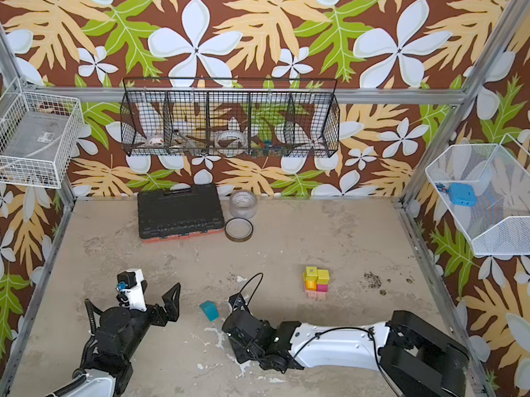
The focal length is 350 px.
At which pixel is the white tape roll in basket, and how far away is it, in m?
(228, 138), 1.008 m
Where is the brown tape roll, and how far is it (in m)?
(239, 229), 1.142 m
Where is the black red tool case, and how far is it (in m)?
(170, 213), 1.130 m
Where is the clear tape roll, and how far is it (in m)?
(243, 203), 1.212 m
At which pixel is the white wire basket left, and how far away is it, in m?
(29, 139), 0.866 m
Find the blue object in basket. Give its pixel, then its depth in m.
(463, 194), 0.874 m
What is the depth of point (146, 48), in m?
0.867
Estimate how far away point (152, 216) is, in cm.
111.0
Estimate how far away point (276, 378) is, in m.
0.850
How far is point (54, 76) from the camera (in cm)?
92.0
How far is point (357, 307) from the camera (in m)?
0.971
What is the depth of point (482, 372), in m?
0.908
